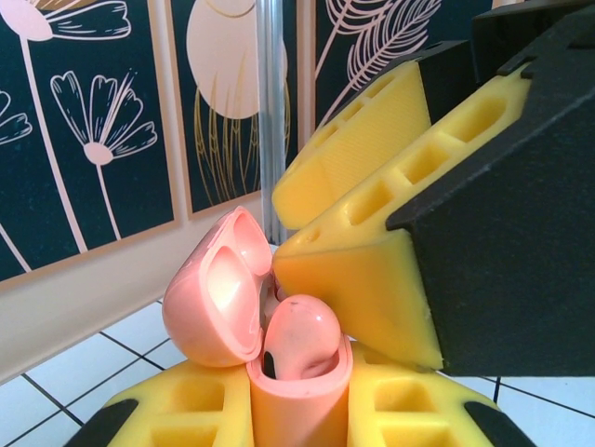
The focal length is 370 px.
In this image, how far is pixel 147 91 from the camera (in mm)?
566

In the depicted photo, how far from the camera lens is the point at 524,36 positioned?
9.4cm

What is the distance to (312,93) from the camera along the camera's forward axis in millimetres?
755

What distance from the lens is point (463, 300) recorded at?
62 millimetres

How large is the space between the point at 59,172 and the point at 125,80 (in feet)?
0.54

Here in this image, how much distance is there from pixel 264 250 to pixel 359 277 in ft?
0.15

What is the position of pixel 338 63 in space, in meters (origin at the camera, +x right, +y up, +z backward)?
(0.083, 0.311, -0.706)

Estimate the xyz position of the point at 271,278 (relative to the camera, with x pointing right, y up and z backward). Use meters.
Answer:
(-0.007, -0.014, -0.100)

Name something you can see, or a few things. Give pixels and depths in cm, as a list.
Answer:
- case [299,396]: 6.4 cm

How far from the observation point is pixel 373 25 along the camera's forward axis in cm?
65.1

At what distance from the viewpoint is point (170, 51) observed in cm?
58.8

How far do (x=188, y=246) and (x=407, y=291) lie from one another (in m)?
0.67

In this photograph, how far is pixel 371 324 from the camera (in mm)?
73

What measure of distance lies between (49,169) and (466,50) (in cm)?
51.5

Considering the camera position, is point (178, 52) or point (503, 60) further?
point (178, 52)

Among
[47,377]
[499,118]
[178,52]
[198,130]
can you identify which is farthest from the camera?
[198,130]

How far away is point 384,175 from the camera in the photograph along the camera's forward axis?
0.241ft

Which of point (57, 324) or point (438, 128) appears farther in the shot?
point (57, 324)
